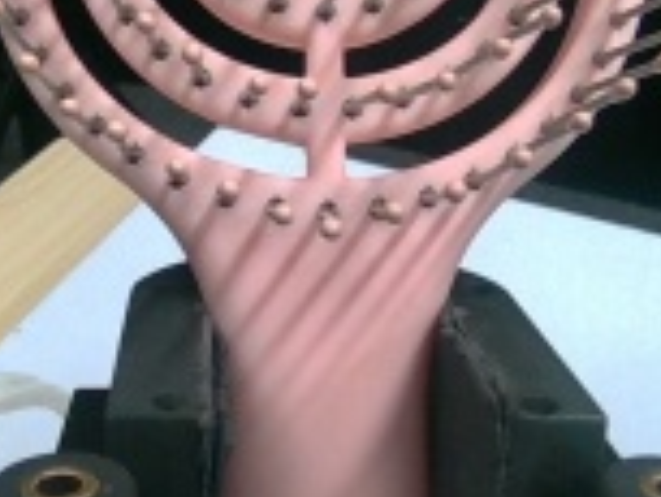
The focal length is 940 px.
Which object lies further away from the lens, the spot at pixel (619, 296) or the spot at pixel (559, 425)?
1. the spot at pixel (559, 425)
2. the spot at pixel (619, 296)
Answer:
2
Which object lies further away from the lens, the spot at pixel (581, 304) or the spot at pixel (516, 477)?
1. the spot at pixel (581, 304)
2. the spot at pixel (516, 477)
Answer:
1
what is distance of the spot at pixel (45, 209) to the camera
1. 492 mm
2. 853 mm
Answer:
1
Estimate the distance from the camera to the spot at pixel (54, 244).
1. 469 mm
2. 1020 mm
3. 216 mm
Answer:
1
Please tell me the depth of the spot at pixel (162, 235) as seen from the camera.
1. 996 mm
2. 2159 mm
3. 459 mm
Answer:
3
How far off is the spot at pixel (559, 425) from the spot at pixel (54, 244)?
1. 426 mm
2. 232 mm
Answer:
1
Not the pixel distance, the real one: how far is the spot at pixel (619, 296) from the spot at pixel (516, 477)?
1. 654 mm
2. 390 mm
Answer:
2
